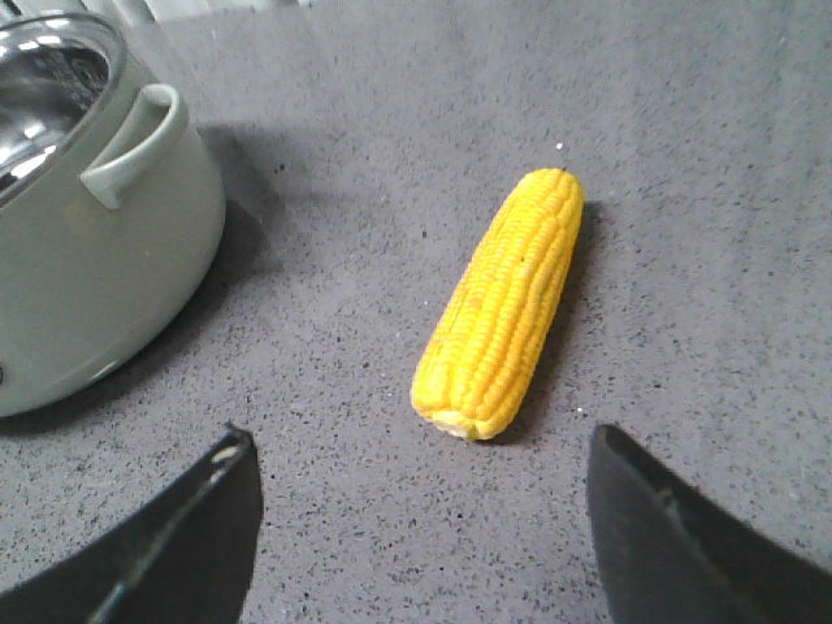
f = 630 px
**Left or right: which way must the jaws travel to line up with the corn near (475, 369)? Reply in plain English.**
The lateral correction needed for the corn near (475, 369) is to the right.

**Along the approach direction, how far is the corn near (475, 369) past the fingertips? Roughly is fine. Reply in plain English.**
Depth-wise, along the approach, the corn near (475, 369) lies in front of the fingers by 149 millimeters.

